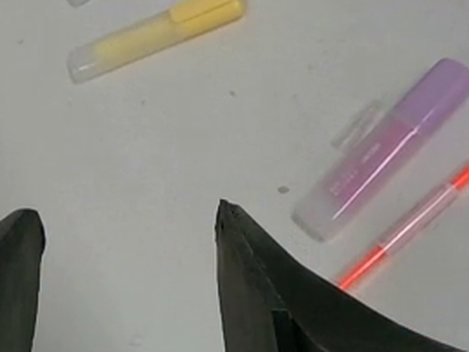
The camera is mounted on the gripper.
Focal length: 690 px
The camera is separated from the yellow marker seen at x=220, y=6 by 42.7 centimeters.
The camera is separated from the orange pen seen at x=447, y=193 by 34.2 centimeters.
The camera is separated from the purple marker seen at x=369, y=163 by 35.2 centimeters.
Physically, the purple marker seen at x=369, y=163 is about 12.1 centimeters in length.
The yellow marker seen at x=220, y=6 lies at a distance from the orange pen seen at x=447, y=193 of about 17.4 centimeters.
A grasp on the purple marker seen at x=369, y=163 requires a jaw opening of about 2.3 centimeters.
